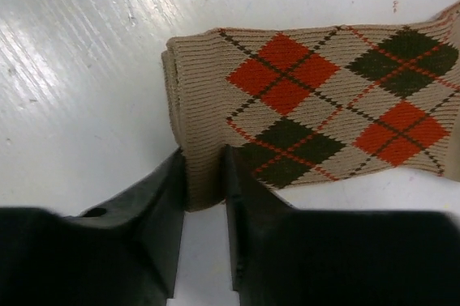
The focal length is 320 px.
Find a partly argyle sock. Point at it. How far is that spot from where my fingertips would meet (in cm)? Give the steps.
Where the fingertips would meet: pixel (206, 155), depth ~ 14.9 cm
Partly argyle sock: pixel (325, 104), depth ~ 15.2 cm
Forward = object depth - fingertip depth = 15.2 - 14.9 = 0.3 cm
Right of the fingertips ~ 5.7 cm
Down from the fingertips ~ -2.4 cm
Distance = sqrt(forward**2 + right**2 + down**2) = sqrt(0.3**2 + 5.7**2 + (-2.4)**2) = 6.2 cm
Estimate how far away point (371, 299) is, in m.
0.029
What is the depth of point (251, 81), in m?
0.144
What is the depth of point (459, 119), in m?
0.167
